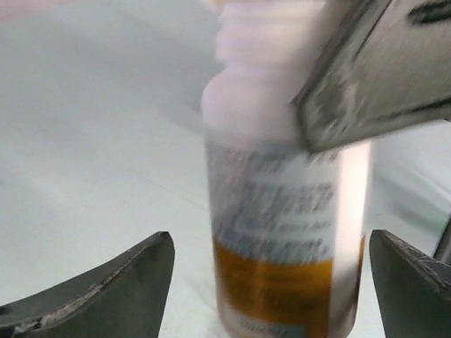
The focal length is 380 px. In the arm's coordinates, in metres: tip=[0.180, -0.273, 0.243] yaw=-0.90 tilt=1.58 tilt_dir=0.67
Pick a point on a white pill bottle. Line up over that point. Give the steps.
White pill bottle: pixel (286, 193)
Going straight down, the gripper lands at: (271, 240)
Offset right in the image ≈ -0.007 m (measured in the arm's xy plane; from this camera angle, the point appears right of the landing spot)
Offset up in the image ≈ -0.021 m (measured in the arm's xy plane; from this camera angle, the point appears above the landing spot)
Image right, in the arm's axes = (cos(yaw), sin(yaw)) = (cos(-0.90), sin(-0.90)) = (0.622, -0.783)
Image up, in the arm's axes = (-sin(yaw), cos(yaw)) = (0.783, 0.622)
Move = offset right × image right + offset up × image up = -0.007 × (0.622, -0.783) + (-0.021) × (0.783, 0.622) = (-0.021, -0.008) m
Goal = tip + move = (0.180, -0.273) + (-0.021, -0.008) = (0.159, -0.281) m
Length of the move = √((-0.021)² + (-0.008)²) = 0.022 m
Lined up before the move (within 0.02 m)? 0.022 ≥ 0.02, so no
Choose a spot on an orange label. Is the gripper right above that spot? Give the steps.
Orange label: pixel (276, 293)
Going straight down, the gripper lands at: (271, 240)
Offset right in the image ≈ -0.004 m
Offset up in the image ≈ -0.036 m
Image right, in the arm's axes = (cos(yaw), sin(yaw)) = (cos(-0.90), sin(-0.90)) = (0.622, -0.783)
Image up, in the arm's axes = (-sin(yaw), cos(yaw)) = (0.783, 0.622)
Move = offset right × image right + offset up × image up = -0.004 × (0.622, -0.783) + (-0.036) × (0.783, 0.622) = (-0.031, -0.019) m
Goal = tip + move = (0.180, -0.273) + (-0.031, -0.019) = (0.149, -0.292) m
Length of the move = √((-0.031)² + (-0.019)²) = 0.036 m
Lined up (within 0.02 m)? 0.036 ≥ 0.02, so no
